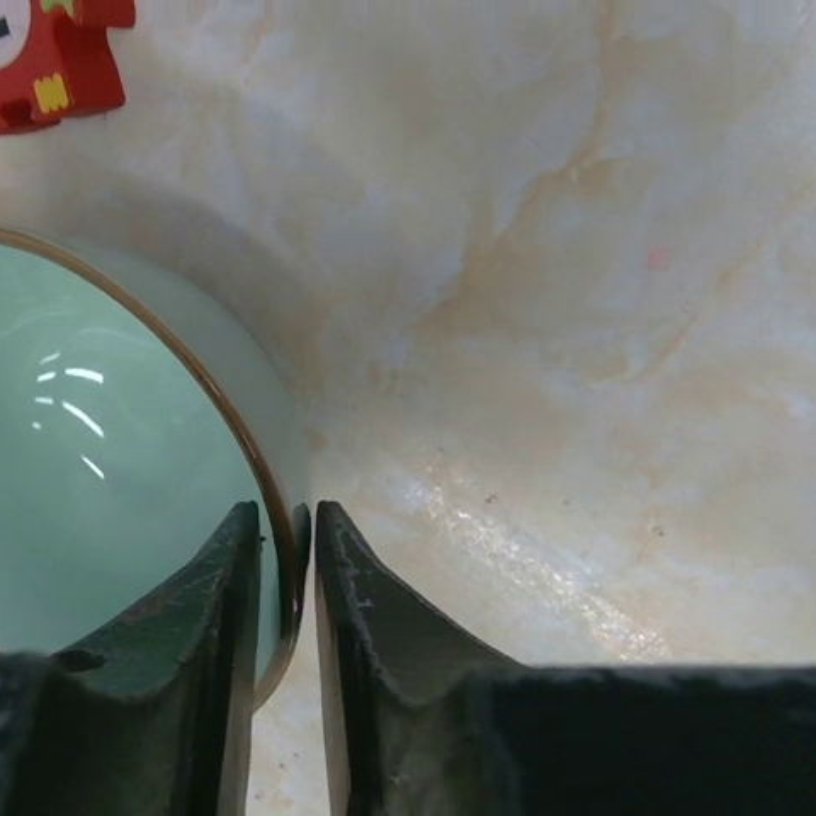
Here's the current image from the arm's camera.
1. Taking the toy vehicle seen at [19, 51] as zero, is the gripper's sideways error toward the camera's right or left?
right
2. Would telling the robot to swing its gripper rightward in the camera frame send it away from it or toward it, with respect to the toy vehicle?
away from it
